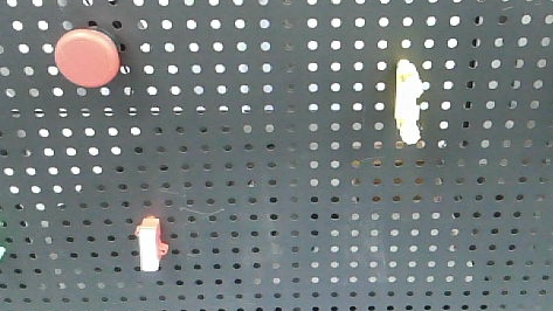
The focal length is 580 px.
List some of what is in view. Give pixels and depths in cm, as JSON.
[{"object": "yellow terminal block", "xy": [407, 110], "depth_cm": 36.7}, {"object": "red white connector block", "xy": [152, 247], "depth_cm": 43.7}]
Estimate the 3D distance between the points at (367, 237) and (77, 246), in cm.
23.0
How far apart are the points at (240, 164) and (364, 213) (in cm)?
10.3
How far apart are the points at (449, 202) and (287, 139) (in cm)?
13.5
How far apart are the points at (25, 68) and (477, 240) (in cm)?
35.7
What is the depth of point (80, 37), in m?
0.358
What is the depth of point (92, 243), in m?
0.456
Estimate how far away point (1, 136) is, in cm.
40.7
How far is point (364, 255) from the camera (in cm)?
46.5
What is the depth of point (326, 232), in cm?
45.4
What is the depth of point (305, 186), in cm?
43.7
